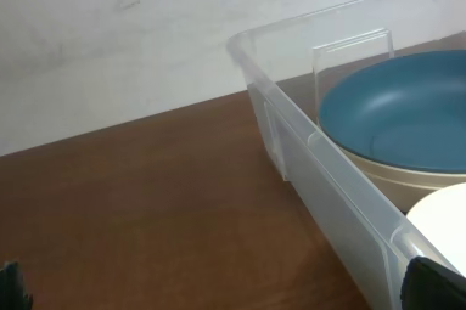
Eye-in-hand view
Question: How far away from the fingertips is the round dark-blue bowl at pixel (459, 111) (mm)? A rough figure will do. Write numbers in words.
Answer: Three hundred seventy-eight millimetres

